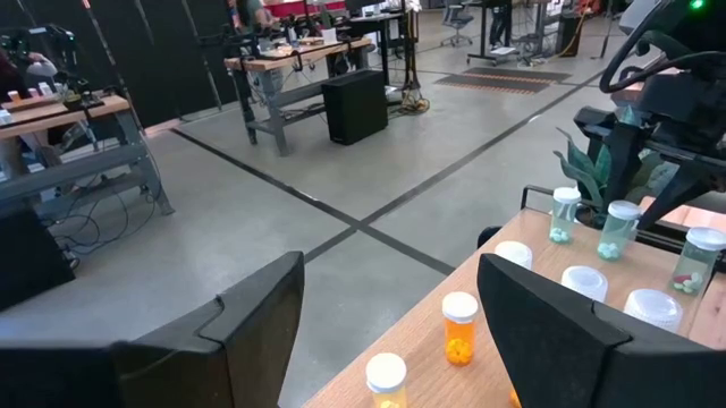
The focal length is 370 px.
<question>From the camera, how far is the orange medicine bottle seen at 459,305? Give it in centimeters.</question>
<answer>about 28.1 centimeters</answer>
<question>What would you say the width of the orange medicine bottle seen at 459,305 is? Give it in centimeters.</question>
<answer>about 2.2 centimeters</answer>
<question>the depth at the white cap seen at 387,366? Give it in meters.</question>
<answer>about 0.242 meters</answer>
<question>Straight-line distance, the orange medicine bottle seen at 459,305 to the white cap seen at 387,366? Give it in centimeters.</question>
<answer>about 7.6 centimeters</answer>
